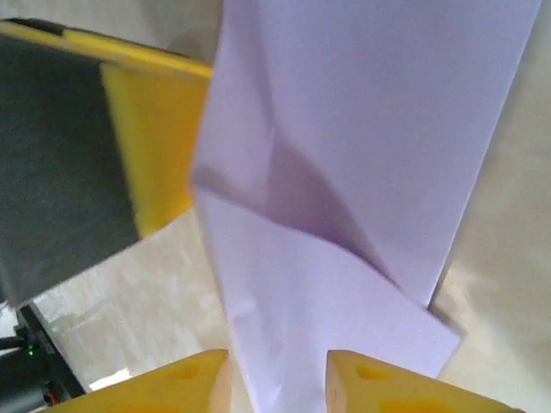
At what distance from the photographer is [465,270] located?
3.92 inches

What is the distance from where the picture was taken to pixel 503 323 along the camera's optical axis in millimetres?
95

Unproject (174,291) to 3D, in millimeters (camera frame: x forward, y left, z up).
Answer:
(212, 47, -40)

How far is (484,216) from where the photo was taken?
0.094m

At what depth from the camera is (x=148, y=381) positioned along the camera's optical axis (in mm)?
76

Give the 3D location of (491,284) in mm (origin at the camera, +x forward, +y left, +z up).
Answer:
(95, -46, -17)

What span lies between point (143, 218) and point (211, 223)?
7.8 cm

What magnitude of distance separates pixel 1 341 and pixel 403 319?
18.35 inches

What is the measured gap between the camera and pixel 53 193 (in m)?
0.090

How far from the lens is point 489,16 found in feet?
0.277

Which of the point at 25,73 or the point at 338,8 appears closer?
the point at 25,73

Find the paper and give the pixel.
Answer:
(368, 93)

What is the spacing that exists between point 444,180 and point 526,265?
2.4 centimetres

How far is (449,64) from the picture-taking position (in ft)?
0.303

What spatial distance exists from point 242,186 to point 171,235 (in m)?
0.067

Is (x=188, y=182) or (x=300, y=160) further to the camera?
(x=300, y=160)

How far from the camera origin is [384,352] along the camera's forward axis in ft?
0.398

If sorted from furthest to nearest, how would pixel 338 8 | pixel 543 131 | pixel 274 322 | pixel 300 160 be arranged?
pixel 274 322 → pixel 300 160 → pixel 338 8 → pixel 543 131
